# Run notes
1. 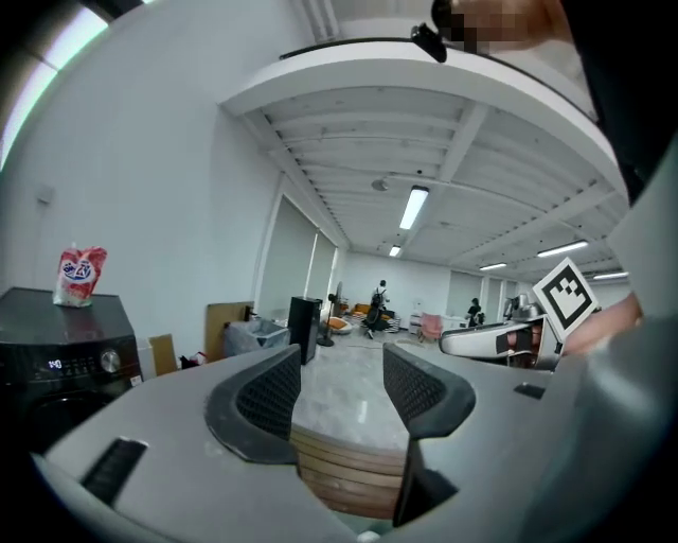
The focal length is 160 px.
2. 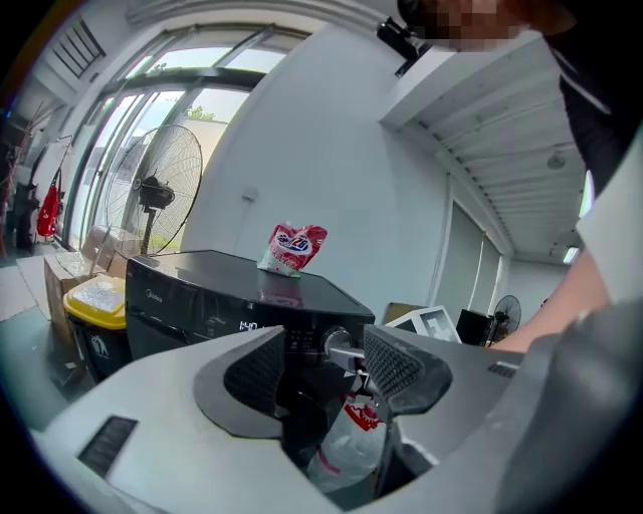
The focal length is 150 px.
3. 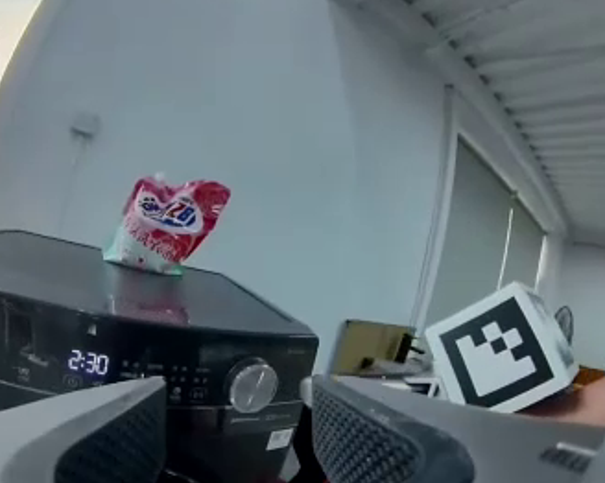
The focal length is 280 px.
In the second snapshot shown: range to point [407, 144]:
1.3 m
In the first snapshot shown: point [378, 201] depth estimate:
2.7 m
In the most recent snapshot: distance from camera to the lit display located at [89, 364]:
0.2 m
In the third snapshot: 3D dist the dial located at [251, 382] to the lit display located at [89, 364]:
0.2 m
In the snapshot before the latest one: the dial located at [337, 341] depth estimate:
0.3 m
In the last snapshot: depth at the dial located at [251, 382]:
0.3 m
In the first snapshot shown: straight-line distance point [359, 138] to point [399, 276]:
4.7 m
